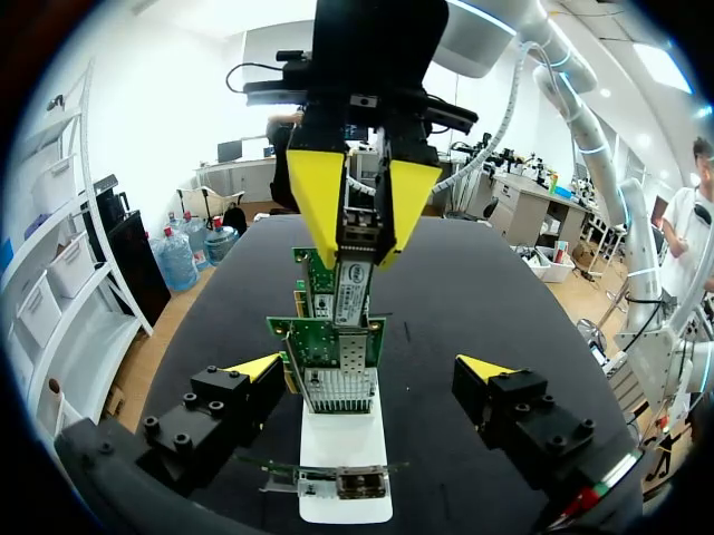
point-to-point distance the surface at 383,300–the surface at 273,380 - 27.8 cm
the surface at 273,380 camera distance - 8.9 cm
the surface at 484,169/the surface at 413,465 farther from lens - the surface at 484,169
